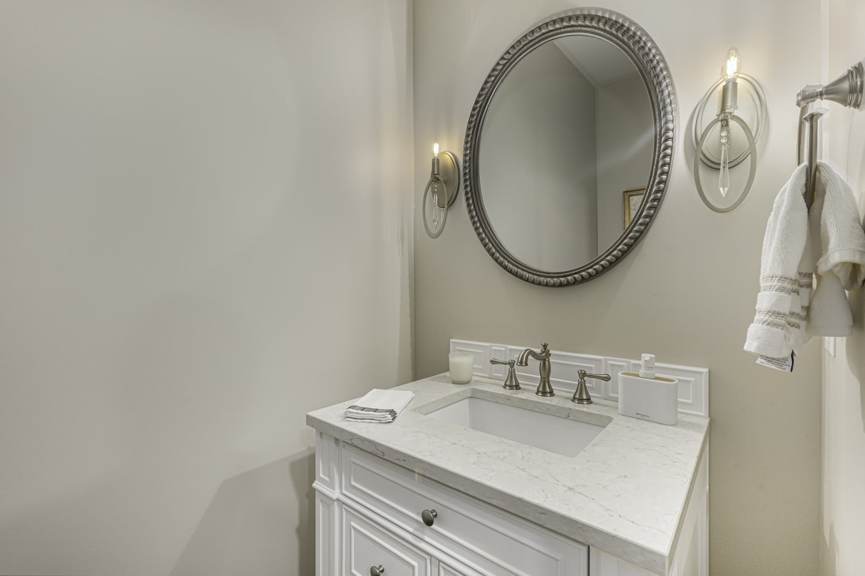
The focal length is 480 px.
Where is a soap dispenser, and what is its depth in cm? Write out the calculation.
Pixel: (649, 393)
Edge pixels: (620, 372), (677, 421)
Size in pixels = √((677 - 620)² + (421 - 372)²) = 75 px
True size ≈ 17.1 cm
Depth = focal length × true size / size in pixels = 480 × 17.1 / 75 = 109.4 cm
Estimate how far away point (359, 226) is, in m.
1.555
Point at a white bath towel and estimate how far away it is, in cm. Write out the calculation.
Pixel: (783, 278)
Edge pixels: (774, 367), (797, 168)
Size in pixels = √((797 - 774)² + (367 - 168)²) = 200 px
True size ≈ 31.0 cm
Depth = focal length × true size / size in pixels = 480 × 31.0 / 200 = 74.4 cm
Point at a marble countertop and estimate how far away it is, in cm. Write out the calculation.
Pixel: (541, 480)
Edge pixels: (309, 414), (686, 497)
Size in pixels = √((686 - 309)² + (497 - 414)²) = 386 px
True size ≈ 70.1 cm
Depth = focal length × true size / size in pixels = 480 × 70.1 / 386 = 87.2 cm
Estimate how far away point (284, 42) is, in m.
1.355
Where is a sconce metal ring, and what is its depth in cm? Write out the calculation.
Pixel: (750, 172)
Edge pixels: (720, 213), (732, 114)
Size in pixels = √((732 - 720)² + (213 - 114)²) = 100 px
True size ≈ 21.6 cm
Depth = focal length × true size / size in pixels = 480 × 21.6 / 100 = 103.7 cm
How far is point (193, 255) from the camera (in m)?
1.182
